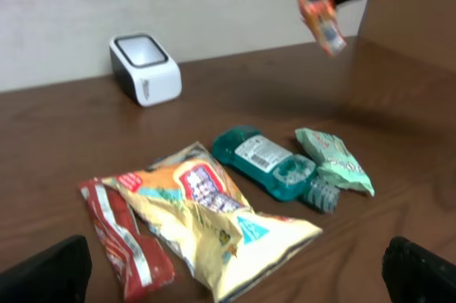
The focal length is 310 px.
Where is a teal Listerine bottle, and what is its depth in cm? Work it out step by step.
Location: (282, 170)
Edge pixels: (219, 137), (336, 203)
Apparent size = √((336 − 219)² + (203 − 137)²) = 134 px
Physical size ≈ 17.1 cm
Depth = focal length × physical size ÷ apparent size = 310 × 17.1 ÷ 134 = 39.6 cm
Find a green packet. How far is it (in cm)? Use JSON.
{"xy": [340, 171], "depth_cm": 38.3}
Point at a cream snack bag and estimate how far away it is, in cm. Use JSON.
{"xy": [233, 242], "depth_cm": 25.1}
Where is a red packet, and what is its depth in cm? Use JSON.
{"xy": [138, 258], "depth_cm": 26.5}
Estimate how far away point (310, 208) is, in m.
0.378
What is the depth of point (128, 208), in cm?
31.8
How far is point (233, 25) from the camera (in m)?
0.735
